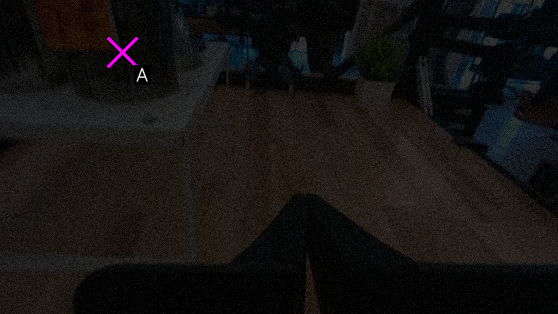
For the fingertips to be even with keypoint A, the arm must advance 11.9 cm.
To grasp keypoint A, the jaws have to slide left.
